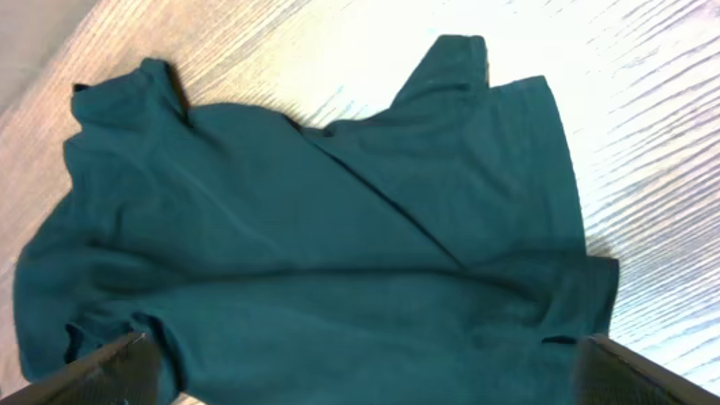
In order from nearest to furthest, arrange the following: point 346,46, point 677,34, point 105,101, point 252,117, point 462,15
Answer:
point 677,34, point 462,15, point 346,46, point 252,117, point 105,101

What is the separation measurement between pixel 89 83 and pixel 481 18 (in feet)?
1.39

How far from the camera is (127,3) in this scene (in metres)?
0.46

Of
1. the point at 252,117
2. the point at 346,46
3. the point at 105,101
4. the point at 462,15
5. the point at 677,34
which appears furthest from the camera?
the point at 105,101

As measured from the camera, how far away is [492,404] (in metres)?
0.34

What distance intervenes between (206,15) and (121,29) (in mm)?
113

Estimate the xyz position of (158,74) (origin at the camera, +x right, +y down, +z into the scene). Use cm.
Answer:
(-19.4, -12.4, 42.3)

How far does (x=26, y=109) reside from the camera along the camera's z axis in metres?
0.53

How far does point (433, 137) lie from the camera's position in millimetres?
346

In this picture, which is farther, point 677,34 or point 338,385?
point 338,385

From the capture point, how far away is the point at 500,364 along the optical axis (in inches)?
13.09

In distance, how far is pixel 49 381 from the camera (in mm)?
69

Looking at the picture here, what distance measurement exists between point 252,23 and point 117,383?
38.4 cm

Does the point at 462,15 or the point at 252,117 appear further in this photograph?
the point at 252,117

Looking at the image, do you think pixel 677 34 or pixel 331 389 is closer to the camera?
pixel 677 34

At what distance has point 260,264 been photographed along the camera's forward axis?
1.356 feet

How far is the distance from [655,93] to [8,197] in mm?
691

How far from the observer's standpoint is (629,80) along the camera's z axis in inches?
11.61

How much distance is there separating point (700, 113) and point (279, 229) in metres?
0.33

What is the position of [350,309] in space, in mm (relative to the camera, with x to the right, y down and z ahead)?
(-8, 90, 375)

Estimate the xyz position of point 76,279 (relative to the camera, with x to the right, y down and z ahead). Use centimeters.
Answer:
(-28.6, 7.8, 44.6)

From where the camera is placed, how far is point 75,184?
18.17 inches

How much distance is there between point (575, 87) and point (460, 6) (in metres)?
0.10
